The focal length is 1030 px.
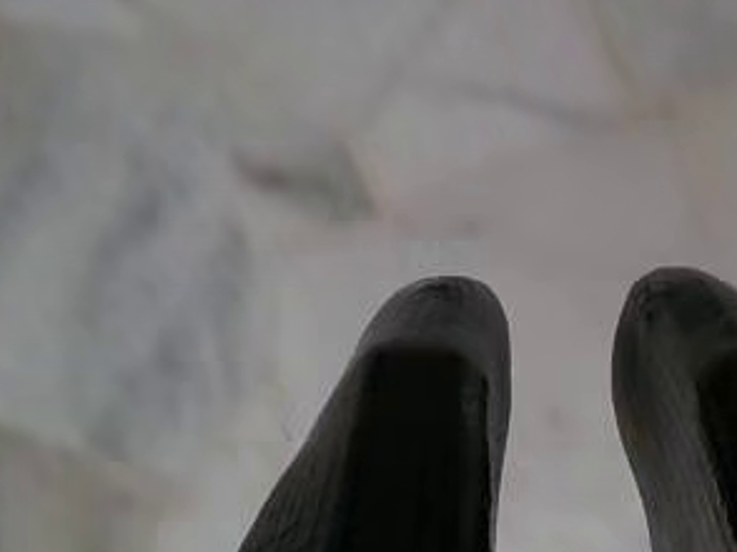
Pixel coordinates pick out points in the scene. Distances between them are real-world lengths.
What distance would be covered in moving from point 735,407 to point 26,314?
0.865 metres

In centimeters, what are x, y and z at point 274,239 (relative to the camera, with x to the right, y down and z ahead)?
(-6.9, -2.8, 78.1)

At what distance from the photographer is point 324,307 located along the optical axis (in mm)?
757

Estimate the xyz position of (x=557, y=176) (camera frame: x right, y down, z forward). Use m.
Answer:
(0.131, -0.068, 0.693)

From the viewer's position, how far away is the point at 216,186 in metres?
0.809

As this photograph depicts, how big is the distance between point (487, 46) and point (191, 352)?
0.323 metres

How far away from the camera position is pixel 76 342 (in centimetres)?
85.5

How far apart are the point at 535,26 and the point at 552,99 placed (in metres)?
0.055

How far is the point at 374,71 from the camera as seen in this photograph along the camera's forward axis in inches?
29.84

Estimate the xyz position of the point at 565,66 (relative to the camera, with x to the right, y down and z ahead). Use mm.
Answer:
(137, -145, 696)

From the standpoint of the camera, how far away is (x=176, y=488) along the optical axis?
2.656ft

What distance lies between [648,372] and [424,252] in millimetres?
645

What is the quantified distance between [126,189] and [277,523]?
0.803 metres

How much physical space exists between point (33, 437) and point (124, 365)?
0.349 ft

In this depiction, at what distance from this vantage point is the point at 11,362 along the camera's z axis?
0.881 m

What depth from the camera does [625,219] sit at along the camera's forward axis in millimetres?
673

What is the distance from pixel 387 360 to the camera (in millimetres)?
73

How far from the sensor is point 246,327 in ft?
2.577
